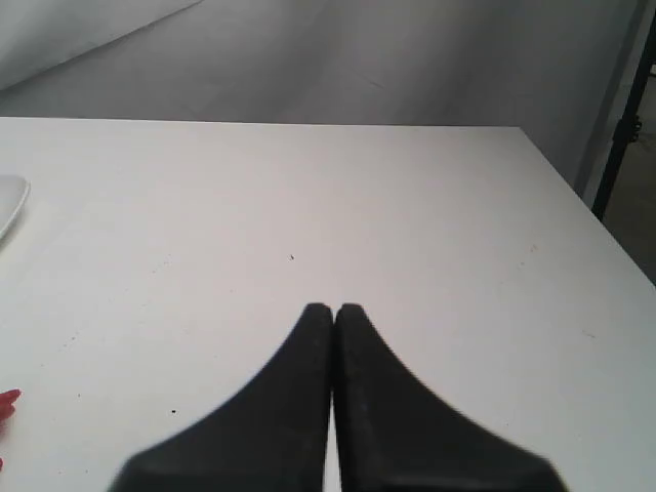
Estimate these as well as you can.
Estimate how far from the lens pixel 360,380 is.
0.081 meters

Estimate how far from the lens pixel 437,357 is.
0.358 meters

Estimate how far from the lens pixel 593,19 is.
0.828 meters

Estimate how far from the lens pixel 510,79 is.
0.889 meters

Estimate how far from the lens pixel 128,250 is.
0.438 meters

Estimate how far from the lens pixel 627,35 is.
0.848 meters

